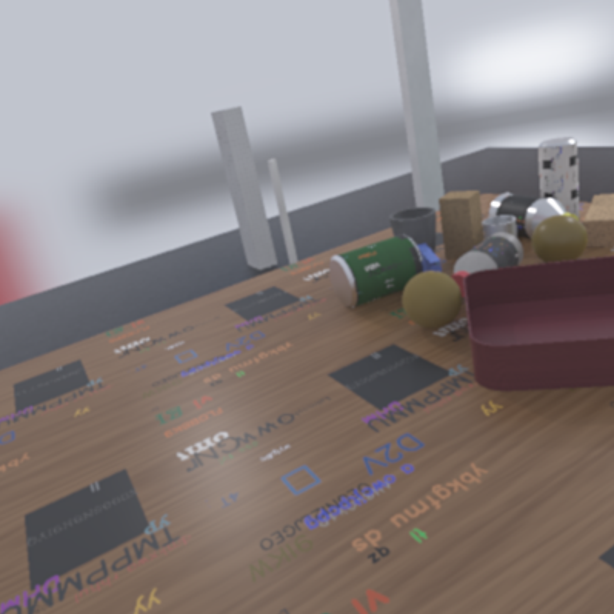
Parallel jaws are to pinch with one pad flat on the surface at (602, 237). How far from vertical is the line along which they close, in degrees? 90
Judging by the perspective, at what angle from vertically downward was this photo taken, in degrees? 68
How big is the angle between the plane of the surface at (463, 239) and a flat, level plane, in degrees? 89
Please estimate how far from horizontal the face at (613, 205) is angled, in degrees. 0
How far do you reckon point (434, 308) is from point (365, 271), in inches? 5.2
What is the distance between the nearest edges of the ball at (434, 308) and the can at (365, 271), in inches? 2.5
